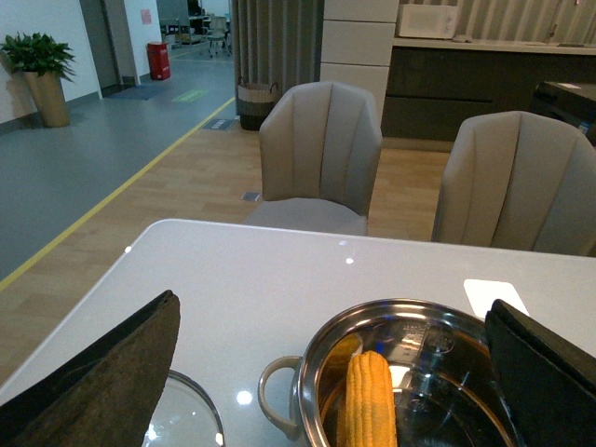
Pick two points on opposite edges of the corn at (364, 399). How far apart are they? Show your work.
True size: about 4.3 cm
Edges: (346, 399), (393, 399)
Apparent size = 393 - 346 = 47 px
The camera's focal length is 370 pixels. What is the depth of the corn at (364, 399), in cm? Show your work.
Depth = focal length * true size / apparent size = 370 * 4.3 / 47 = 33.9 cm
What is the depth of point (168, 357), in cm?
9.3
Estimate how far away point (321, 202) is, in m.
1.589
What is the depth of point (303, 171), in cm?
157.4
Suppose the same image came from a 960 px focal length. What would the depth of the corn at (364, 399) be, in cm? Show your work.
Depth = focal length * true size / apparent size = 960 * 4.3 / 47 = 87.8 cm
